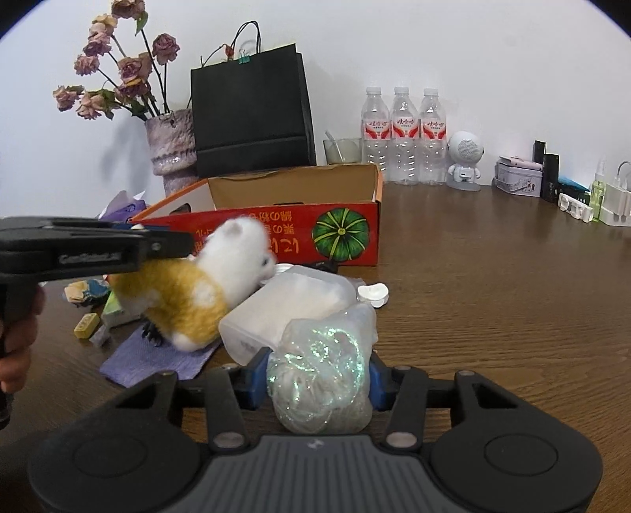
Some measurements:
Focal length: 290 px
**Question:** is the brown desk seen at (493, 296) behind the spot at pixel (299, 184) depth-wise
Reply YES or NO.
**Answer:** NO

**Question:** How much deeper does the spot at pixel (373, 135) sit in the image than the spot at pixel (295, 440)?
**Answer:** The spot at pixel (373, 135) sits 49.2 centimeters further back.

**Question:** Tell me the distance from the viewpoint to the spot at pixel (456, 361).
**Answer:** 18.3 centimeters or so.

**Question:** what's the real distance the spot at pixel (299, 184) to the brown desk seen at (493, 296)
**Answer:** About 36.5 centimeters, straight-line.

